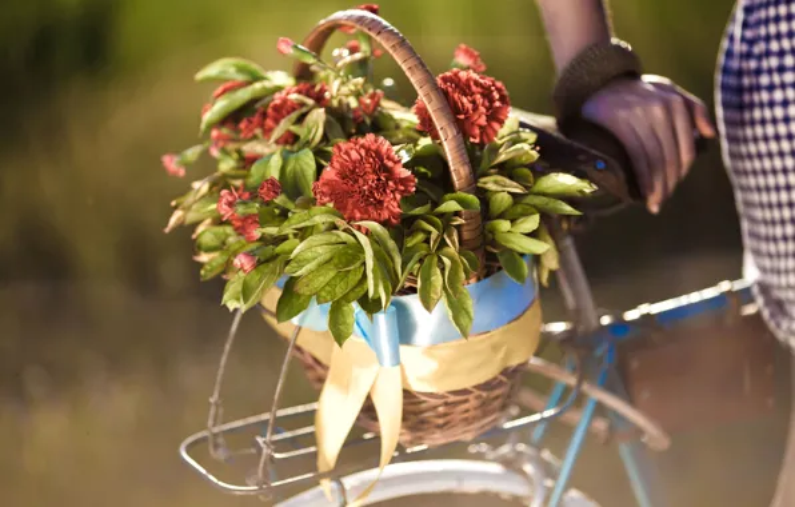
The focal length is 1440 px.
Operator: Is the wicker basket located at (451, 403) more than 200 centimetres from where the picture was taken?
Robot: no
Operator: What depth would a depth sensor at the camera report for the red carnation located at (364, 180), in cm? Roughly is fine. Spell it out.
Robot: one hundred centimetres
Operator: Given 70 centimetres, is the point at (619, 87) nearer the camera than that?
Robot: no
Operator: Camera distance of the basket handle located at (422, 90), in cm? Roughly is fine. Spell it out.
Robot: one hundred centimetres
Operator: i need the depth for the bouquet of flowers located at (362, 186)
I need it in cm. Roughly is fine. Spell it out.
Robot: one hundred centimetres
